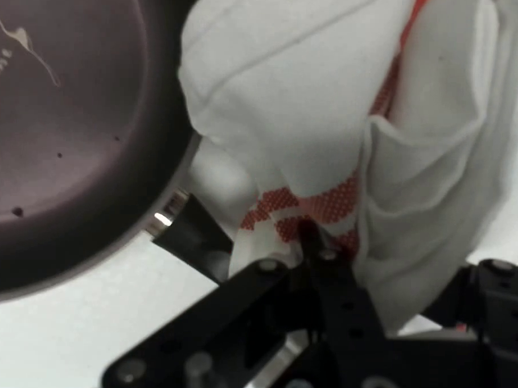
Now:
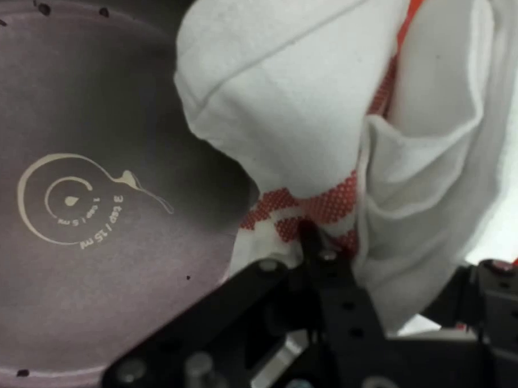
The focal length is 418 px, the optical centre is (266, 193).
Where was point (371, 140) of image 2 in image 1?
moved
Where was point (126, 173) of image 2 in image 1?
[21, 31]
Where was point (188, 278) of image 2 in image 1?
[59, 155]
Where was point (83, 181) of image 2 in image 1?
out of view
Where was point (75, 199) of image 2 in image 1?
out of view
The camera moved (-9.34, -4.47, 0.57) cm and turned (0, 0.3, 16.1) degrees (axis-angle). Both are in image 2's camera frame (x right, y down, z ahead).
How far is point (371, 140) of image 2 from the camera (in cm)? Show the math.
In image 1: it moved, so can't triangulate
Depth ≈ 13.2 cm
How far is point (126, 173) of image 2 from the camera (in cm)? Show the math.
In image 1: (21, 31)
Lens distortion: small
With the camera's turn undone = (21, 31) rotated by (0, -0.3, -16.1) degrees = (-17, 105)
Shift in x = -17 − 126 = -143 px
Pixels from centre = -17 − 266 = -283 px
Depth = (focal length × move right − pixels from centre × move ahead) ÷ shift = (418 × (-9.34) − (-283) × 0.57) ÷ (-143) = (-3904.12 − (-161.31)) ÷ (-143) = -3742.81 ÷ (-143) = 26.2 cm
